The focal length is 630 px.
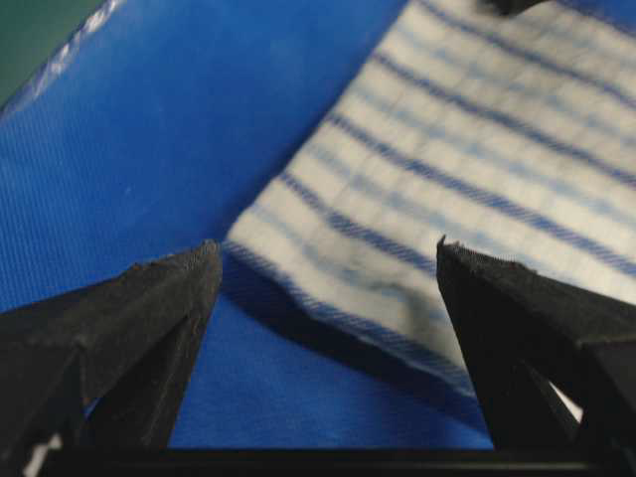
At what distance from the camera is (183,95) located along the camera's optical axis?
199 mm

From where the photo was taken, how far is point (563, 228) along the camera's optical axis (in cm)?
18.6

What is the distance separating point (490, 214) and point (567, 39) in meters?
0.074

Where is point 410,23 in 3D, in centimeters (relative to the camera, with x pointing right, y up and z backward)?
(3.5, 7.2, -21.5)

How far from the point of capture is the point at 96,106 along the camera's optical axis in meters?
0.195

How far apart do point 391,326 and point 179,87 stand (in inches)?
3.92

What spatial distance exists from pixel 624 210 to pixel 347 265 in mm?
86

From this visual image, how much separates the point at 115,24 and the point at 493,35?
126mm

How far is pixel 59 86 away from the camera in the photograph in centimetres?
19.6

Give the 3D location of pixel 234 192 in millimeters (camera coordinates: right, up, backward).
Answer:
(-22, 12, -188)

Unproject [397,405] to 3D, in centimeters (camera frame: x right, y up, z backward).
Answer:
(2.4, -4.5, -16.6)

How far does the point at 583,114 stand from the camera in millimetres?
201

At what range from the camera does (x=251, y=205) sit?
182 millimetres

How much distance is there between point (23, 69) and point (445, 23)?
138 millimetres

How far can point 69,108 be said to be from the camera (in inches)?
7.63

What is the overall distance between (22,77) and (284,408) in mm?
125

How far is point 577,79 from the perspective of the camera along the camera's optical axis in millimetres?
207

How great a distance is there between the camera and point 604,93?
0.205 m
